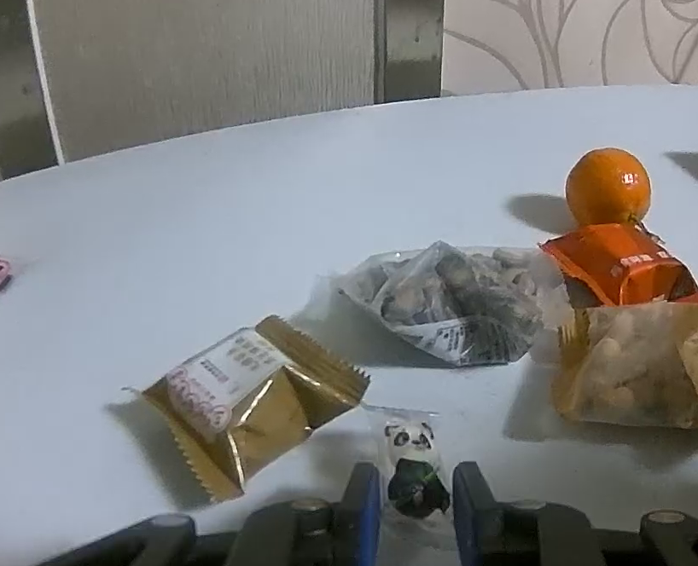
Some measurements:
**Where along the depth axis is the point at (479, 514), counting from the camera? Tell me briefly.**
Maybe 105 millimetres.

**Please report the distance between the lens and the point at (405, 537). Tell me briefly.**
Somewhere near 170 millimetres.

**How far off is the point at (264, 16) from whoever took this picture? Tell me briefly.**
The depth is 479 millimetres.

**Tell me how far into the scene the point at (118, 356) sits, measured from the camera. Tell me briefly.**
Roughly 243 millimetres.

